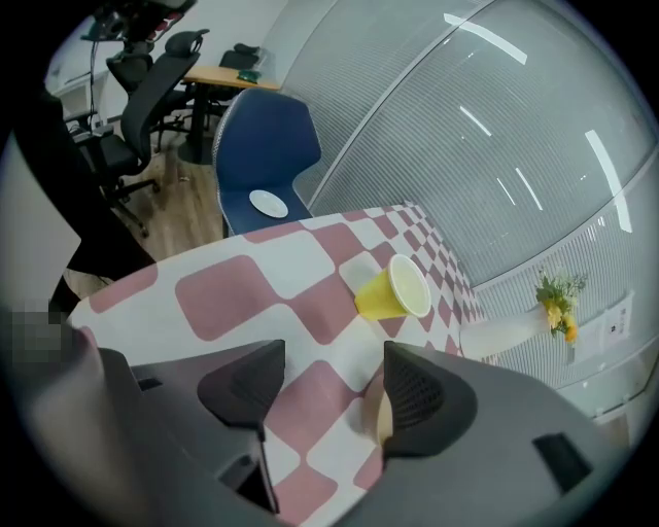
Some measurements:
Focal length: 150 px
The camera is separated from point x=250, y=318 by 13.9cm.
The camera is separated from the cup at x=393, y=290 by 15.9cm.
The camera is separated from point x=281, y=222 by 65.2cm.
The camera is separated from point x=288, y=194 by 76.3cm.
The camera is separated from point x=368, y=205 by 99.0cm.
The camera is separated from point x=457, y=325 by 40.0cm.
